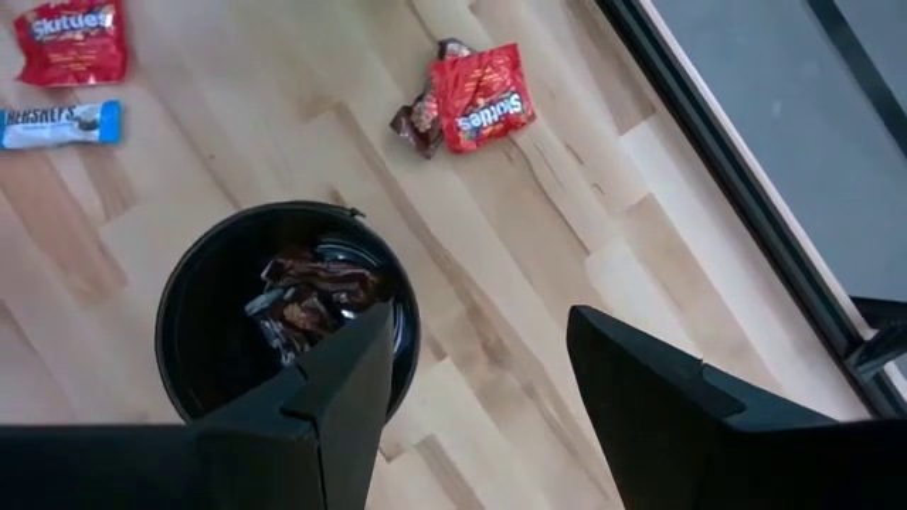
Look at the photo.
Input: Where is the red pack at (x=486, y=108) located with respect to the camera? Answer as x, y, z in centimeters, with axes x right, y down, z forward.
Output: (2.8, -11.5, 36.9)
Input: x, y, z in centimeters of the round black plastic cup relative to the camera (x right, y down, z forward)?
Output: (-15.6, 6.8, 30.4)
